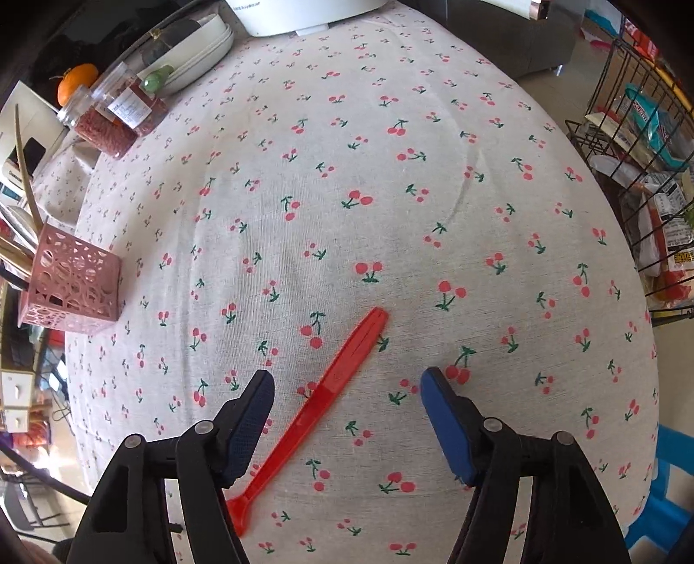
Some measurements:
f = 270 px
Tell me if the red spoon at (328, 390) is beyond 31 centimeters from the camera.
Answer: Nope.
What distance separates the red spoon at (328, 390) from pixel (522, 109)? [cm] Just the number.
Answer: 24.5
If I'm looking through this camera, how far away is pixel (166, 251)? [cm] Just the number.
Answer: 17.2
What's the depth of pixel (522, 109) in this frame? [cm] Just the number.
Answer: 13.3
How far is pixel (305, 266) located from pixel (166, 251)? [cm] Just the number.
Answer: 12.6
Estimate, in the real 3D scene, the distance from pixel (195, 362) to pixel (262, 470). [cm] Just the number.
Answer: 7.9
I'd like the distance from the camera to pixel (163, 378). [cm] Just the number.
Answer: 15.2
